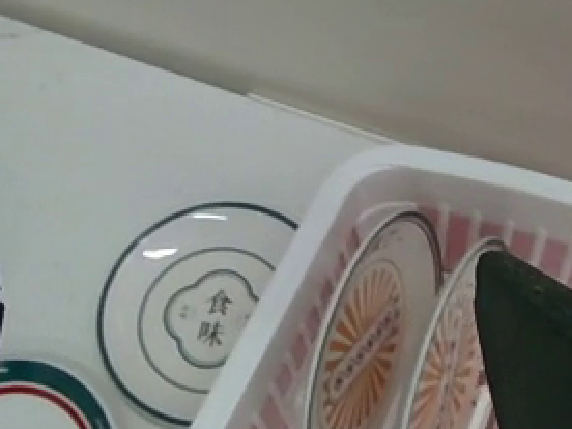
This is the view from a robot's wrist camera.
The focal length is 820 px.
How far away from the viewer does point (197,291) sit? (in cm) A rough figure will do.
About 63 centimetres.
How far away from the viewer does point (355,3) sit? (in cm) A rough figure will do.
I'd estimate 58 centimetres.
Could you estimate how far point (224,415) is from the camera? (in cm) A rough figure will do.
About 43 centimetres from the camera.
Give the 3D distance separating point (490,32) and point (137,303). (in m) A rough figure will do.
Roughly 0.32 metres.
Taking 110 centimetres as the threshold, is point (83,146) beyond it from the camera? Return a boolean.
False
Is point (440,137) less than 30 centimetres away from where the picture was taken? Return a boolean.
False
